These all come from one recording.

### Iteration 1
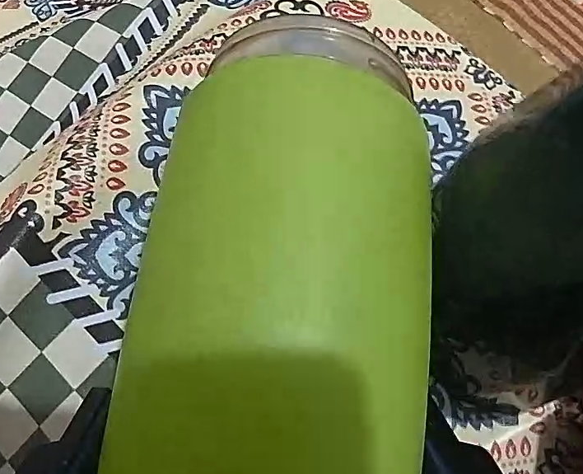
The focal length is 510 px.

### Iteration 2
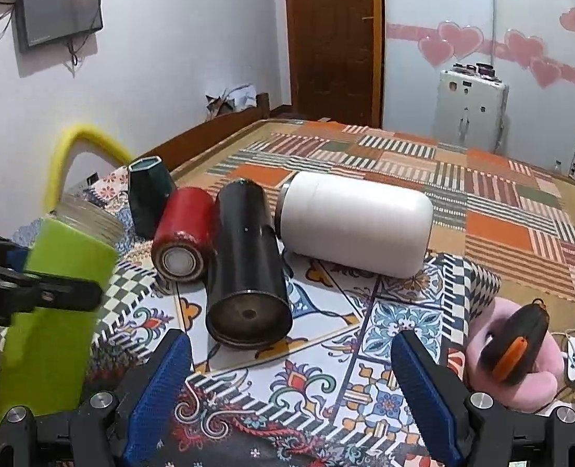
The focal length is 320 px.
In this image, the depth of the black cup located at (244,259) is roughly 239 mm.
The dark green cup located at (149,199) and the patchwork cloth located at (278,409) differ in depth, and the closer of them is the patchwork cloth.
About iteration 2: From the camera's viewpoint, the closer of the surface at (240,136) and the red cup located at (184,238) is the red cup located at (184,238).
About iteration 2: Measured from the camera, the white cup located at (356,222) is 267 mm away.
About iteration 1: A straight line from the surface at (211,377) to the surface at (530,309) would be 65 mm long.
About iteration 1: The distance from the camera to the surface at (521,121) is 87 mm.
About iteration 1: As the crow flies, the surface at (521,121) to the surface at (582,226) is 23 mm.
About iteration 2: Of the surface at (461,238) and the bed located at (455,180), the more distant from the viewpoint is the bed located at (455,180).
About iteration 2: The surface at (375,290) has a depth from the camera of 288 mm.
